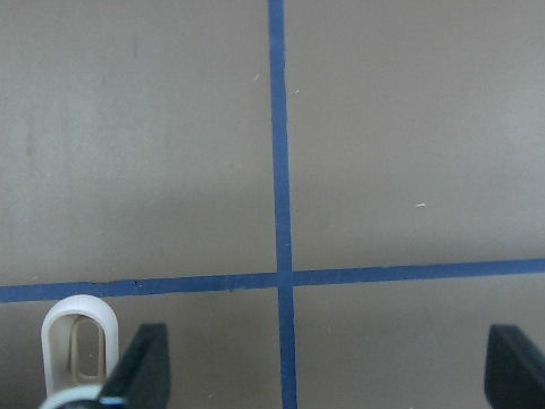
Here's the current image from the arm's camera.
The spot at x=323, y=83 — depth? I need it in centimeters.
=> 34.3 cm.
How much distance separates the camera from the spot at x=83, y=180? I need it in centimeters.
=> 32.5 cm.
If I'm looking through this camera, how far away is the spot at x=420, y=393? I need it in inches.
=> 13.5 in.
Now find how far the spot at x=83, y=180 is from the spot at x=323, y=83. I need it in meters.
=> 0.163 m.
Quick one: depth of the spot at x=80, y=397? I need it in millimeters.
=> 103 mm.
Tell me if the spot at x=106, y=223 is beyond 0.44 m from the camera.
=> Nope.
